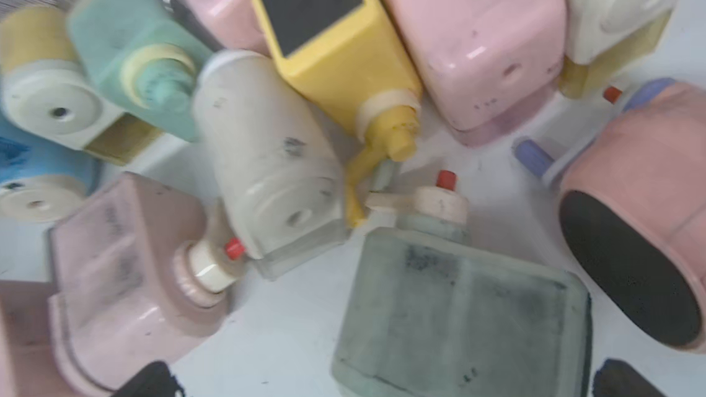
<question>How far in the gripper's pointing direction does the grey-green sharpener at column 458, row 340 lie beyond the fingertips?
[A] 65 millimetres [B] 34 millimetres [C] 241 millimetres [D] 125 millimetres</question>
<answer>B</answer>
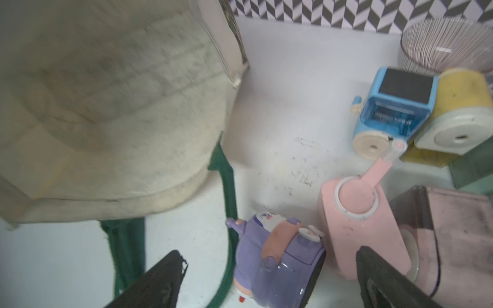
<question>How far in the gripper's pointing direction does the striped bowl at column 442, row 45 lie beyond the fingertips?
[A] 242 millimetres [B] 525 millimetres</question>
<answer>A</answer>
